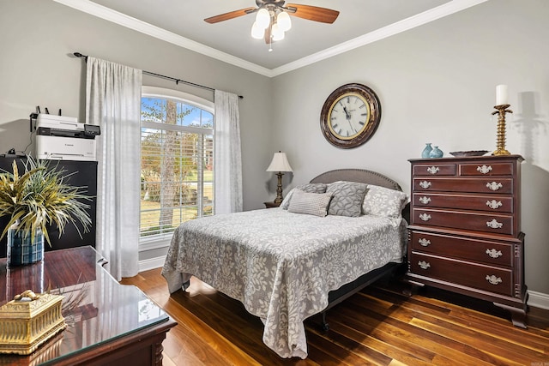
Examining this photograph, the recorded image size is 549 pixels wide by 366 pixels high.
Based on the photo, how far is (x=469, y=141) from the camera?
2.91 m

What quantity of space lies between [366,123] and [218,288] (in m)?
2.75

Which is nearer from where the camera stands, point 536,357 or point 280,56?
point 536,357

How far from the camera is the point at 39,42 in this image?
274cm

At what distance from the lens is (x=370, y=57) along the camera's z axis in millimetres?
3684

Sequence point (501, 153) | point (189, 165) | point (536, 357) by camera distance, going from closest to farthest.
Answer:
point (536, 357) → point (501, 153) → point (189, 165)

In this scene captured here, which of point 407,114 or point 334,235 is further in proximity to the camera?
point 407,114

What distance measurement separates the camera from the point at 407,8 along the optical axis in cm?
304

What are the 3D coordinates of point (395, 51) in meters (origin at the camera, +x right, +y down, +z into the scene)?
(1.50, -1.62, 3.45)

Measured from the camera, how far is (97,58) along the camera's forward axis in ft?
10.0

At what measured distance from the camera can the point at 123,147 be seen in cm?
323

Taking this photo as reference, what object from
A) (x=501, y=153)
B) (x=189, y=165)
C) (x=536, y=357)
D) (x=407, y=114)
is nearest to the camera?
(x=536, y=357)

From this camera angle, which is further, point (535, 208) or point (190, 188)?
point (190, 188)

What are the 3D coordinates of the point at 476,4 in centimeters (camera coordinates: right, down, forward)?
(206, -182, 285)

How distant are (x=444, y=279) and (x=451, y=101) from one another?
6.10 ft

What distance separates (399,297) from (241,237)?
1757mm

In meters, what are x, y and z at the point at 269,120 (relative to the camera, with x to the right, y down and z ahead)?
(-0.08, -1.11, 4.95)

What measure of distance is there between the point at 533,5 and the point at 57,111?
468cm

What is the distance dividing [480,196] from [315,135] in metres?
2.40

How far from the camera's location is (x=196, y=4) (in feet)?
9.71

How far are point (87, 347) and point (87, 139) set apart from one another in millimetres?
2504

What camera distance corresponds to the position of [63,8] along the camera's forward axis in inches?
113

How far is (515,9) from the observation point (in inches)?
104
